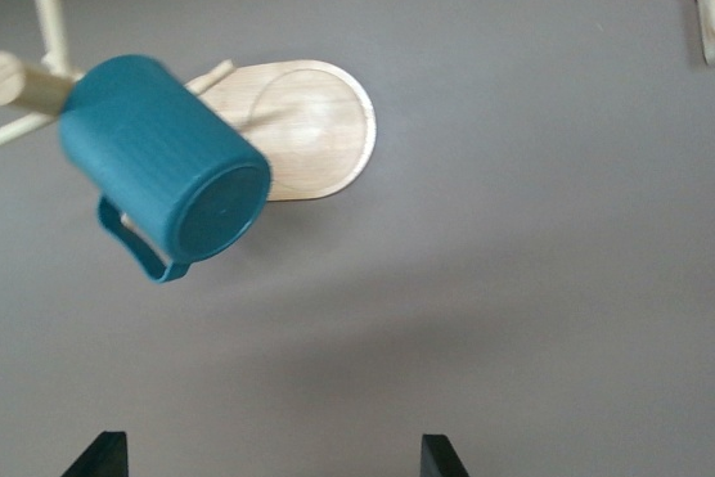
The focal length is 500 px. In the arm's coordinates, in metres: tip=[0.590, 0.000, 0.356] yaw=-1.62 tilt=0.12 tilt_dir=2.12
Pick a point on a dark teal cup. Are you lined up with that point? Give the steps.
Dark teal cup: at (167, 165)
Where the gripper would land: (333, 259)
Gap right in the image: about -0.066 m
Gap up in the image: about 0.094 m
Image right, in the arm's axes = (cos(yaw), sin(yaw)) = (cos(-1.62), sin(-1.62)) = (-0.049, -0.999)
Image up, in the arm's axes = (-sin(yaw), cos(yaw)) = (0.999, -0.049)
Move = gap right * image right + gap up * image up = -0.066 * (-0.049, -0.999) + 0.094 * (0.999, -0.049) = (0.097, 0.061) m
New position = tip + move = (0.590, 0.000) + (0.097, 0.061) = (0.687, 0.061) m
Distance to move = sqrt(0.097^2 + 0.061^2) = 0.115 m
Lined up (within 0.02 m)? 0.115 >= 0.02, so no
